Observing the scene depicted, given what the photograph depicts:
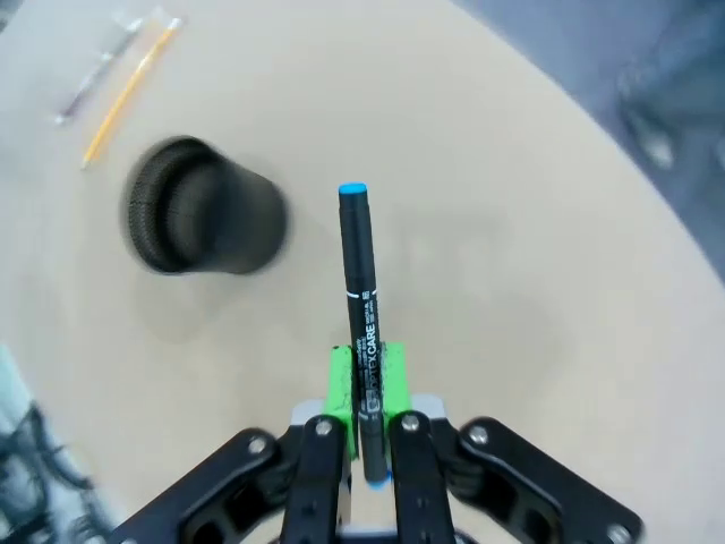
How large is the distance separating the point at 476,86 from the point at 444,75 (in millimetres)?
26

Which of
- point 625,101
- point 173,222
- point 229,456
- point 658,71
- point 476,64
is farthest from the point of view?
point 625,101

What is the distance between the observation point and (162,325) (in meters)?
0.324

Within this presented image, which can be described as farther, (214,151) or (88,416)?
(88,416)

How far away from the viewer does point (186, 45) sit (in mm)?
316

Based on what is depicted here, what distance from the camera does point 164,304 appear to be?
324mm

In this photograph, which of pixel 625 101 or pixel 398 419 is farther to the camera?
pixel 625 101

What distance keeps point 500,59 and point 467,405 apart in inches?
10.75

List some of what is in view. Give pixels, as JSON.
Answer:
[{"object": "dark pen", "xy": [359, 261]}]

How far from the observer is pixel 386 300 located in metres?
0.302

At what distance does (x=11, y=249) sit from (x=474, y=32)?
1.743 feet

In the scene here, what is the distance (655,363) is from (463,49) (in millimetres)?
300

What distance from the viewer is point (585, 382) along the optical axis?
0.928 ft

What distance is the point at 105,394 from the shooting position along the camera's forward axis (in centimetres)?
33.5

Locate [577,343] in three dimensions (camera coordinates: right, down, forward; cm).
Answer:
(16.4, 4.9, 28.4)

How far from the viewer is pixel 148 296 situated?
0.326m

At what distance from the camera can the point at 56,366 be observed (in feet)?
1.129

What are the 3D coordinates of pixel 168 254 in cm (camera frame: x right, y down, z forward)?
(-12.4, -1.6, 24.2)
